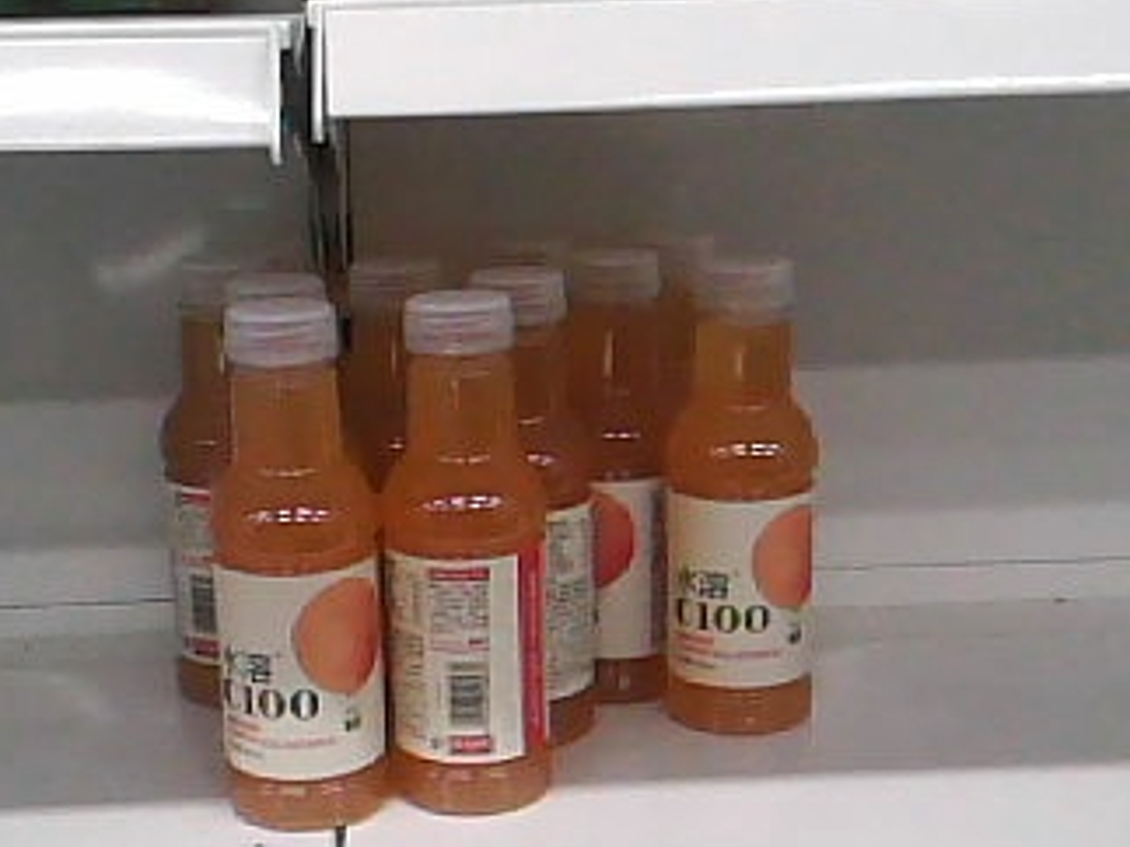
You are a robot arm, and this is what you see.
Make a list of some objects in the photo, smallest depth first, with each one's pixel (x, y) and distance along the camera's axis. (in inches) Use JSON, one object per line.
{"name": "orange juice bottle", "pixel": [463, 512], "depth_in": 24.9}
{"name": "orange juice bottle", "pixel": [302, 673], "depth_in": 25.1}
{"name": "orange juice bottle", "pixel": [372, 386], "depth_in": 25.9}
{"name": "orange juice bottle", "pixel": [558, 446], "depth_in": 26.6}
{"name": "orange juice bottle", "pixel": [743, 456], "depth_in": 27.6}
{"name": "orange juice bottle", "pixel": [194, 432], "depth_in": 28.8}
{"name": "orange juice bottle", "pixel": [613, 337], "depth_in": 28.9}

